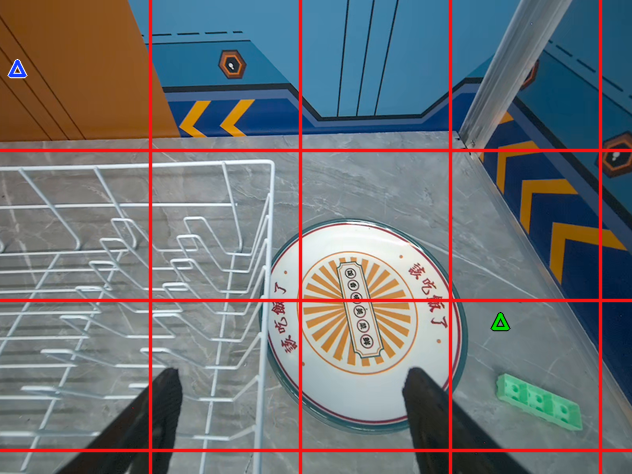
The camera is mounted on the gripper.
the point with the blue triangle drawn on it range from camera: 0.41 m.
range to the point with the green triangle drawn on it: 0.32 m.
